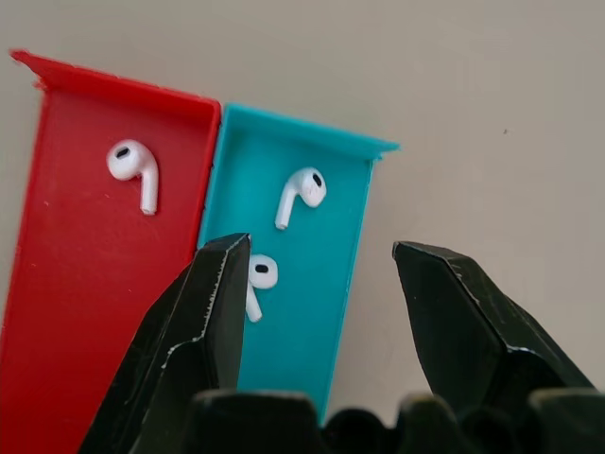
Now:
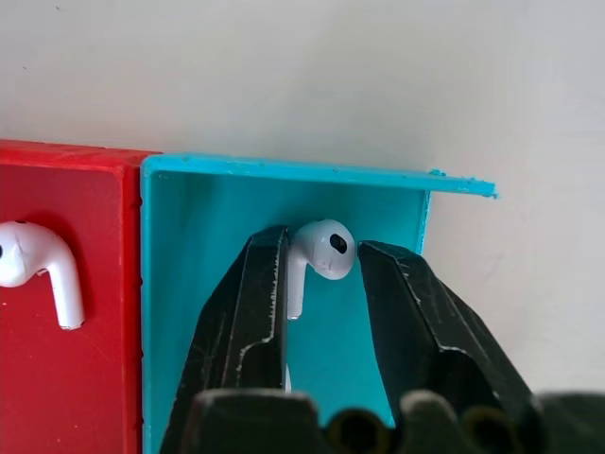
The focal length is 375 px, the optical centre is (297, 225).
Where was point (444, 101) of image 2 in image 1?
[384, 118]
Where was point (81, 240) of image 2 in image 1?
[164, 163]
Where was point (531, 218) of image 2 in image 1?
[438, 197]
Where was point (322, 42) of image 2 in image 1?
[316, 76]
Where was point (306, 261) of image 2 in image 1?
[296, 191]
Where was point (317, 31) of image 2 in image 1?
[314, 70]
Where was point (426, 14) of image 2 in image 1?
[375, 70]
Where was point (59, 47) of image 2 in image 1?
[174, 59]
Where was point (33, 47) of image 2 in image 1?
[160, 57]
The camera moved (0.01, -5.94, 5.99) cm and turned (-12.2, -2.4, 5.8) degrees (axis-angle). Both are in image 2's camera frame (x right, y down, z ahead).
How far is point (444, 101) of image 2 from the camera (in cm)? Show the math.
In image 1: (384, 118)
Lens distortion: small
With the camera's turn undone = (384, 118) rotated by (12.2, 2.4, -5.8) degrees = (393, 13)
Parallax in y = 13 - 101 = -88 px
Pixels from centre = 13 - 225 = -212 px
Depth = (focal length * move down - pixels from centre * move ahead) / parallax = (375 * (-5.94) - (-212) * 5.99) / (-88) = (-2227.5 - (-1269.88)) / (-88) = -957.62 / (-88) = 10.9 cm
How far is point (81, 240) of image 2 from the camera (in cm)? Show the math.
In image 1: (164, 163)
Lens distortion: small
With the camera's turn undone = (164, 163) rotated by (12.2, 2.4, -5.8) degrees = (165, 92)
Parallax in y = 92 - 240 = -148 px
Pixels from centre = 92 - 225 = -133 px
Depth = (focal length * move down - pixels from centre * move ahead) / parallax = (375 * (-5.94) - (-133) * 5.99) / (-148) = (-2227.5 - (-796.67)) / (-148) = -1430.83 / (-148) = 9.7 cm
